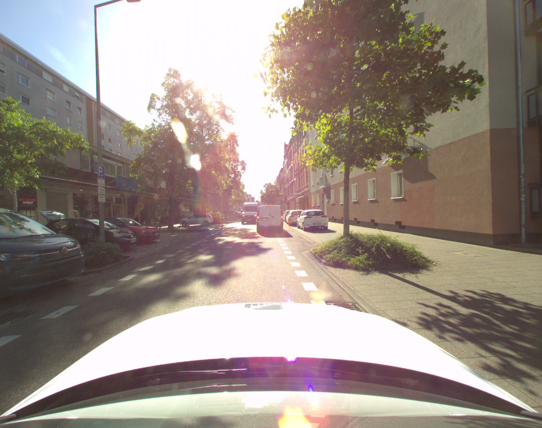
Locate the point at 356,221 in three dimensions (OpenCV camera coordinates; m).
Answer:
(6.60, 0.61, 18.95)

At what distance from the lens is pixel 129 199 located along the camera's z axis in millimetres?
25720

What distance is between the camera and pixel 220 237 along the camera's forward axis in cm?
1428

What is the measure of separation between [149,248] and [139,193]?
1435 centimetres

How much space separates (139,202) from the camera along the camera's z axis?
26.5m

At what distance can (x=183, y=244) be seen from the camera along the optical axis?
12.2 metres

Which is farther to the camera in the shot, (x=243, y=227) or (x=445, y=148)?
(x=243, y=227)

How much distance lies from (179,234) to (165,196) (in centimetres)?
1977

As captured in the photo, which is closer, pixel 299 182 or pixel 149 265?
pixel 149 265

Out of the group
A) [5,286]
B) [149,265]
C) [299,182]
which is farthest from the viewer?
[299,182]

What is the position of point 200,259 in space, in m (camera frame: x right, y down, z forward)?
(-2.38, 1.50, 7.83)

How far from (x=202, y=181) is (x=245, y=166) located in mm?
33311

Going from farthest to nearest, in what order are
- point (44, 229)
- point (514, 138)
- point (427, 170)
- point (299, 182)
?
point (299, 182), point (427, 170), point (514, 138), point (44, 229)

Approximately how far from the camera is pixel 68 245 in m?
5.17

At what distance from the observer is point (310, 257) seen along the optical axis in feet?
26.1

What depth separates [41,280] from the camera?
4.42 m

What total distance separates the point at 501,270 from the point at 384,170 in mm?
9585

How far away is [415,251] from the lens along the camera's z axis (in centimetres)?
733

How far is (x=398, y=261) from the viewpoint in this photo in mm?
6201

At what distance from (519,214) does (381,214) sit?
6.91 meters

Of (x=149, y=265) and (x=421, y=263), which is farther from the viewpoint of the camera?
(x=149, y=265)

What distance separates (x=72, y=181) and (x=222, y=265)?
13.9 m

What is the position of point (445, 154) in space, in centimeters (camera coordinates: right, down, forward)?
(671, -227, 950)
